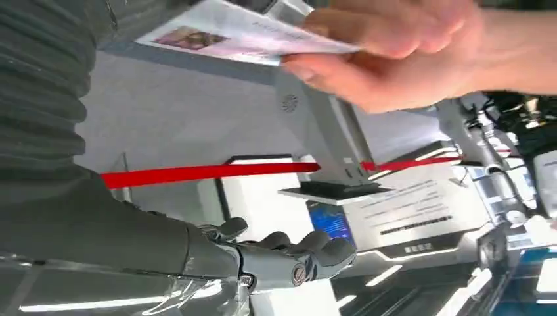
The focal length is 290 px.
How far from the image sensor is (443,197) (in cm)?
740.7

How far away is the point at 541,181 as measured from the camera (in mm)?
1465

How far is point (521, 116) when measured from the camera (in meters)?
1.549

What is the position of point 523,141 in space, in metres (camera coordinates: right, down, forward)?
(1.334, -0.102, 1.535)

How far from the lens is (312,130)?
4.141 ft

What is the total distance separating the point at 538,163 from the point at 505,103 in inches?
15.20

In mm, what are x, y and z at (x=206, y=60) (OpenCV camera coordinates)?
(-438, -601, 1722)

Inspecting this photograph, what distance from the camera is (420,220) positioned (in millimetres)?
7696

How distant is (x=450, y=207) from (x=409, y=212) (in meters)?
1.018

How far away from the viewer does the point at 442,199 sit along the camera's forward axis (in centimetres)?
740.7

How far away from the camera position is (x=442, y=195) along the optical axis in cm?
740.6

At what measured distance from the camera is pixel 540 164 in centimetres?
145.6

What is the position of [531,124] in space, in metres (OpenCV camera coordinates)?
(1.371, -0.194, 1.524)

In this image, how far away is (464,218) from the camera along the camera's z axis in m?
7.157
